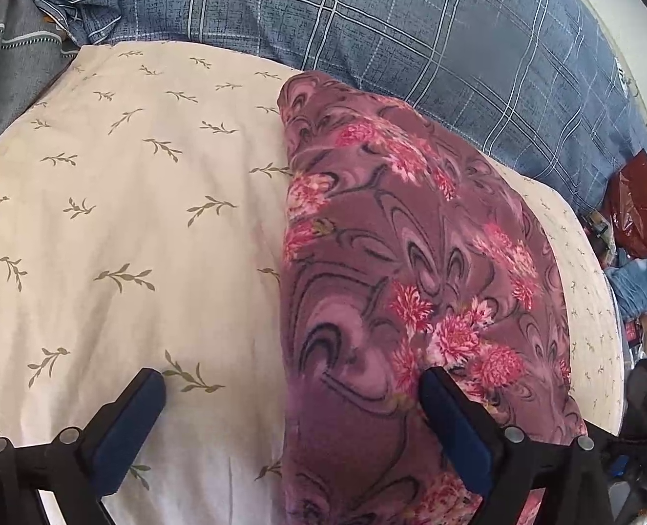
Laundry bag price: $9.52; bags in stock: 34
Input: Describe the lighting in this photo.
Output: Bright and fairly even
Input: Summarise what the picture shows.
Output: A gripper with two dark fingers is held over a mauve, pink-flowered cloth lying on cream fabric with a leaf pattern, with blue plaid fabric behind.
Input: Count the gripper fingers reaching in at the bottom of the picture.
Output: Two
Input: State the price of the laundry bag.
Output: The laundry bag costs $9.52.
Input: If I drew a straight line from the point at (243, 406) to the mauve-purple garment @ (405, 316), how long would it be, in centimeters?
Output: ~6.8 centimetres
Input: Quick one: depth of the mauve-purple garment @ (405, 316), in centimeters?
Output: ~8.9 centimetres
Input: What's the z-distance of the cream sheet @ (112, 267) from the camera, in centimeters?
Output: ~10.3 centimetres
